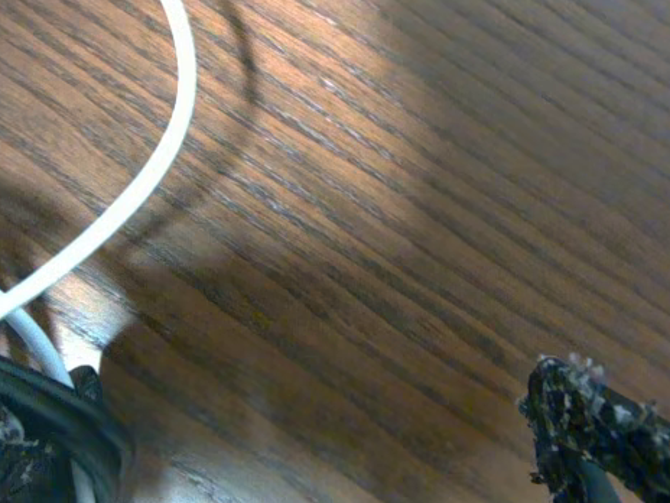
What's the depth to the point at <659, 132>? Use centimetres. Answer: The point at <659, 132> sits about 10.9 cm away.
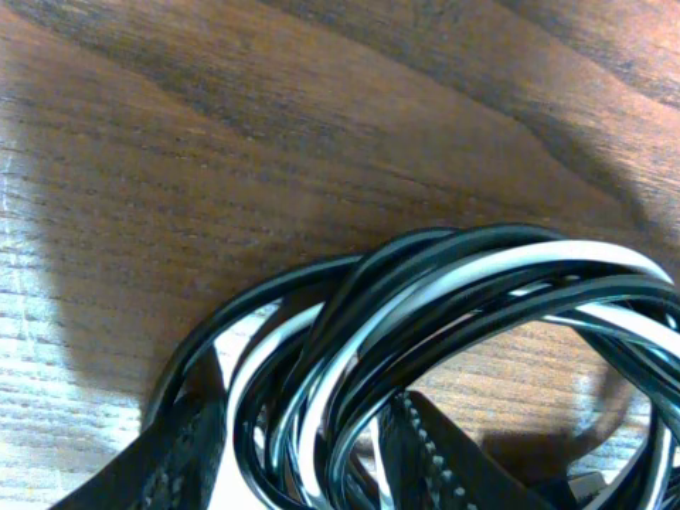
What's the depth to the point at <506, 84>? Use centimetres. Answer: The point at <506, 84> sits about 8.4 cm away.
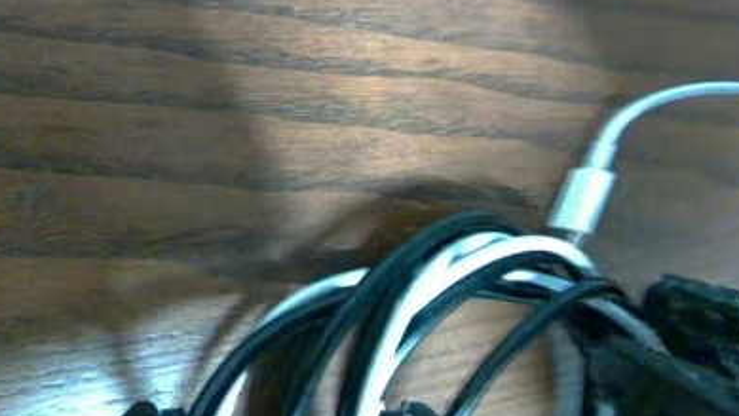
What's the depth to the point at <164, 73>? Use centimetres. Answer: The point at <164, 73> sits about 11.1 cm away.
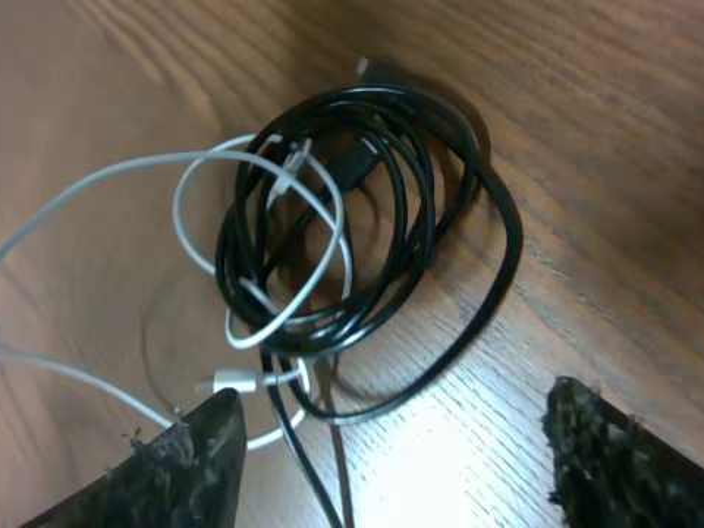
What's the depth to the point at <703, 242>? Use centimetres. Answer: The point at <703, 242> sits about 14.0 cm away.
